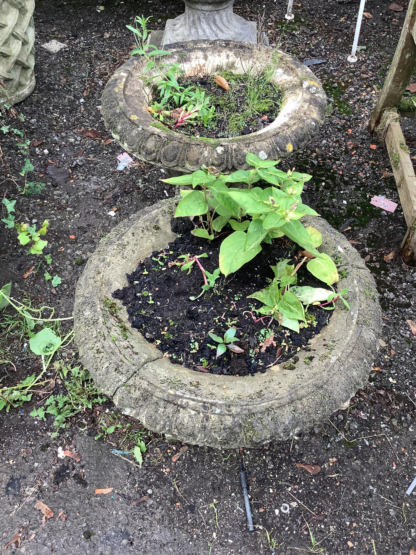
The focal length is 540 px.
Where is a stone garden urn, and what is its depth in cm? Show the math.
Position in the image: (207, 150)
Endpoints: (102, 115), (325, 101)
Apparent size = sqrt((325 - 102)**2 + (115 - 101)**2) = 223 px
Actual size ~ 56.5 cm
Distance from the camera = focal length * actual size / apparent size = 540 * 56.5 / 223 = 136.8 cm
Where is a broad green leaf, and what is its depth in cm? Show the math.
Position in the image: (248, 201)
Endpoints: (228, 190), (268, 212)
Apparent size = sqrt((268 - 228)**2 + (212 - 190)**2) = 46 px
Actual size ~ 8.9 cm
Distance from the camera = focal length * actual size / apparent size = 540 * 8.9 / 46 = 104.5 cm
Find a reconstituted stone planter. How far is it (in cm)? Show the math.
Position in the image: (213, 392)
Endpoints: (76, 326), (366, 377)
Apparent size = sqrt((366 - 76)**2 + (377 - 326)**2) = 294 px
Actual size ~ 58.5 cm
Distance from the camera = focal length * actual size / apparent size = 540 * 58.5 / 294 = 107.4 cm
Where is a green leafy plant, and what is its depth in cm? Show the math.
Position in the image: (260, 228)
Endpoints: (203, 167), (326, 308)
Apparent size = sqrt((326 - 203)**2 + (308 - 167)**2) = 187 px
Actual size ~ 39.5 cm
Distance from the camera = focal length * actual size / apparent size = 540 * 39.5 / 187 = 114.1 cm
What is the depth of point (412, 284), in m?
1.70
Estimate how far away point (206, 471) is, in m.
1.38
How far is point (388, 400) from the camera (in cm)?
149.7
